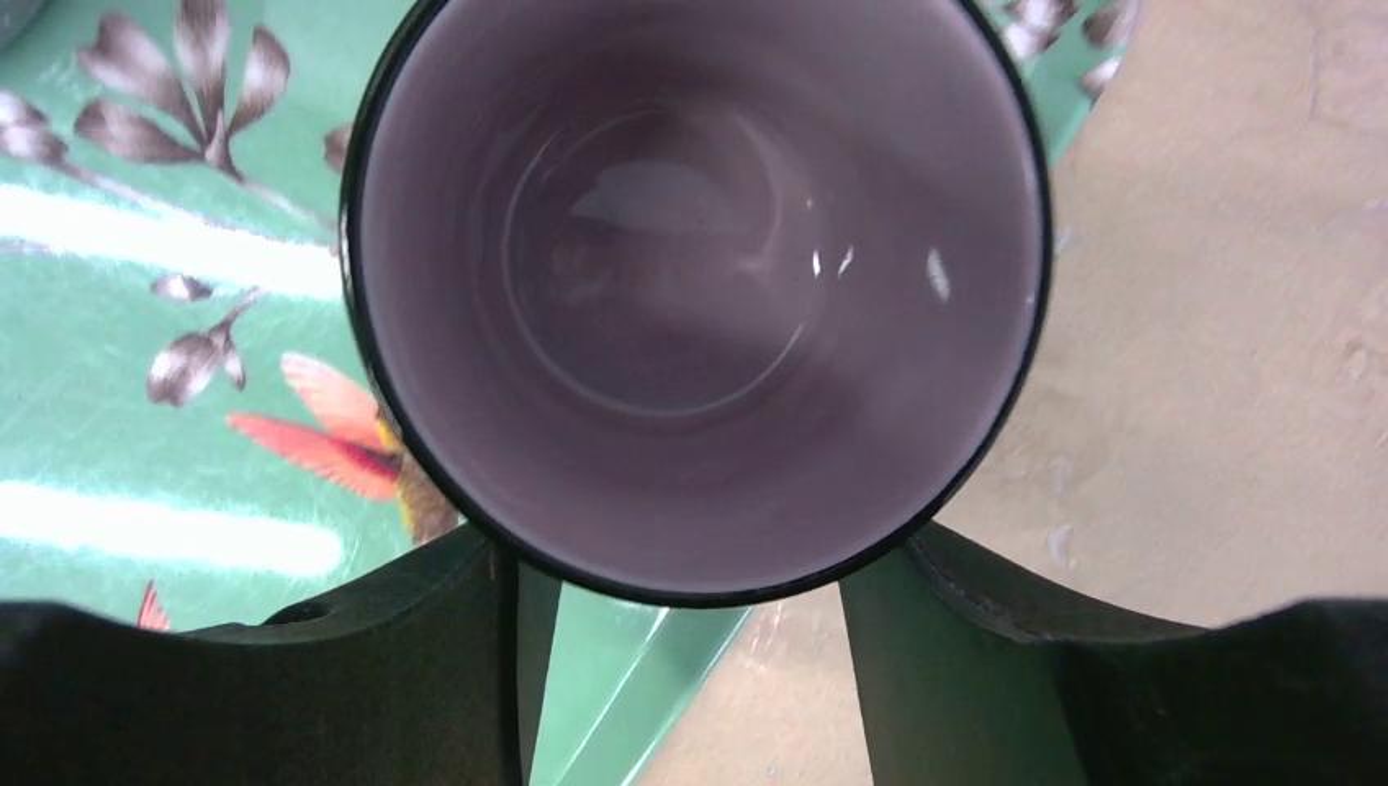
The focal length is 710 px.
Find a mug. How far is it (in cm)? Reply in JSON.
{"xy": [694, 295], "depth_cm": 12.7}
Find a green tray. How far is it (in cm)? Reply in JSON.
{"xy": [100, 444], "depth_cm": 16.2}
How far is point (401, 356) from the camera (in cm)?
7.9
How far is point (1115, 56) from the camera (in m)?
0.161
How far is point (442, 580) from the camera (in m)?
0.086
